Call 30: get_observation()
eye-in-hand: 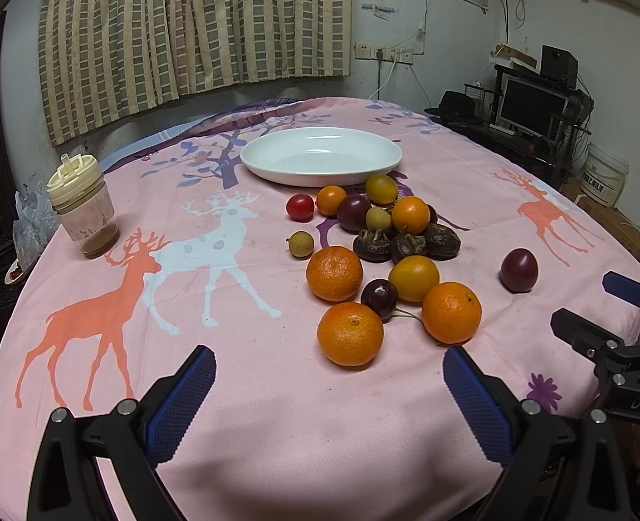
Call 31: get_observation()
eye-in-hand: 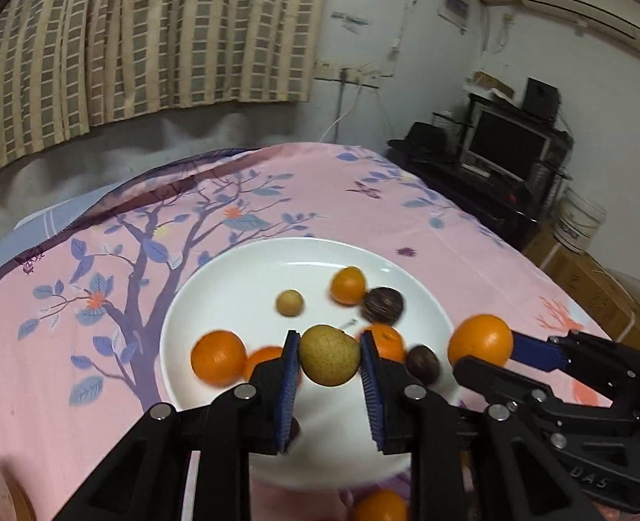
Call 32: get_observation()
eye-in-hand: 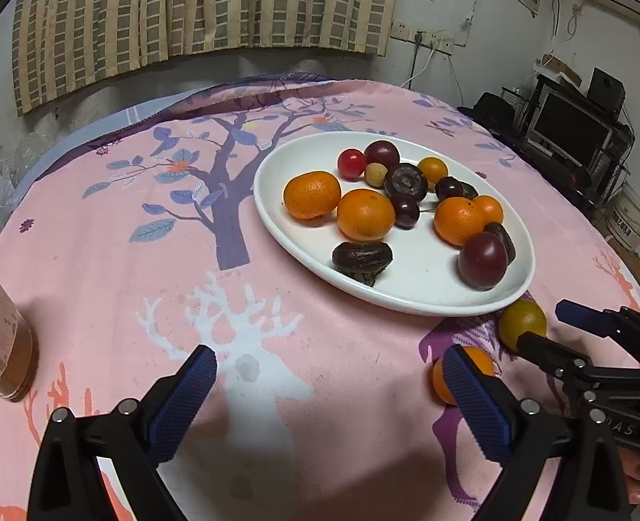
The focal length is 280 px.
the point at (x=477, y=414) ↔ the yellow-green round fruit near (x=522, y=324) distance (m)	0.111
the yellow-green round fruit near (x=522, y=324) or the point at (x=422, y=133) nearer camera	yellow-green round fruit near (x=522, y=324)
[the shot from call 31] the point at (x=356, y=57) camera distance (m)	0.957
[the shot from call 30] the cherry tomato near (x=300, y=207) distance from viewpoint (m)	0.301
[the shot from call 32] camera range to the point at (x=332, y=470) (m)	0.108
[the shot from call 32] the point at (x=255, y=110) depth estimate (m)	0.454
